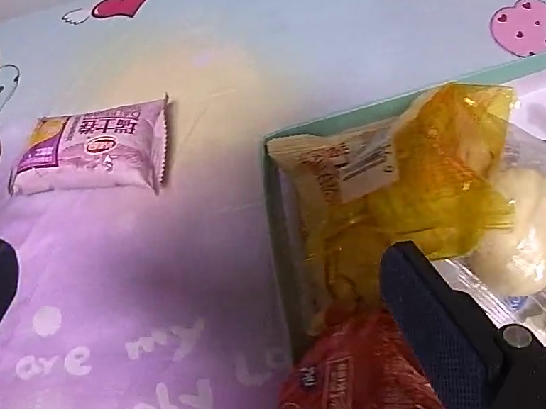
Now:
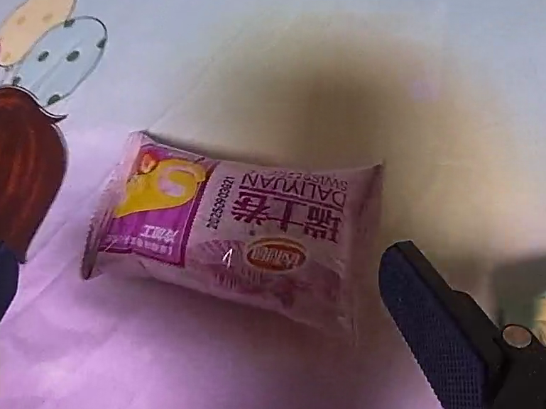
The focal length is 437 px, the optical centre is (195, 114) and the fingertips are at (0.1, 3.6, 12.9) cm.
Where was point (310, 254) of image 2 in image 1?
[118, 141]
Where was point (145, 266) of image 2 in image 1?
[41, 175]
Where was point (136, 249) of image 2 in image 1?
[33, 164]
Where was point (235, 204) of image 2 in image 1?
[80, 127]
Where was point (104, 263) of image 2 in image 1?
[19, 179]
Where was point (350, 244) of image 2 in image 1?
[145, 135]
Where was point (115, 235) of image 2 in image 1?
[23, 162]
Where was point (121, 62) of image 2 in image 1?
[28, 85]
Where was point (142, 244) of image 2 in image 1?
[36, 160]
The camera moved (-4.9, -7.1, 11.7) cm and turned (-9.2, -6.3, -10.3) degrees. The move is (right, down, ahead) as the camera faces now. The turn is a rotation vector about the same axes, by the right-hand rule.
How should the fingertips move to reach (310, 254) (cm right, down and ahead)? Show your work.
Match in image 1: (118, 141)
Lens distortion: large, but it mostly cancels out here
With the camera's turn undone = (118, 141) rotated by (9.2, 6.3, 10.3) degrees = (169, 61)
Parallax in y = 61 − 254 = -193 px
Pixels from centre = 61 − 114 = -53 px
Depth = (focal length × move down − pixels from centre × move ahead) / parallax = (437 × (-7.1) − (-53) × 11.7) / (-193) = (-3102.7 − (-620.1)) / (-193) = -2482.6 / (-193) = 12.9 cm
Right of the camera ≈ 3.6 cm
Down from the camera ≈ 4.4 cm
Offset = (right, down, depth) − fingertips = (3.6, 4.4, 12.9) − (0.1, 3.6, 12.9) = (3.5, 0.8, 0.0) cm
Between the fingers? maybe
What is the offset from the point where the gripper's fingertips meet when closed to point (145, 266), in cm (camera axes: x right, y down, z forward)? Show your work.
Match in image 1: (41, 175)
Lens distortion: small
With the camera's turn undone = (41, 175) rotated by (9.2, 6.3, 10.3) degrees = (92, 81)
Parallax in y = 81 − 266 = -185 px
Pixels from centre = 81 − 114 = -33 px
Depth = (focal length × move down − pixels from centre × move ahead) / parallax = (437 × (-7.1) − (-33) × 11.7) / (-185) = (-3102.7 − (-386.1)) / (-185) = -2716.6 / (-185) = 14.7 cm
Right of the camera ≈ -1.7 cm
Down from the camera ≈ 5.3 cm
Offset = (right, down, depth) − fingertips = (-1.7, 5.3, 14.7) − (0.1, 3.6, 12.9) = (-1.8, 1.7, 1.8) cm
Between the fingers? no
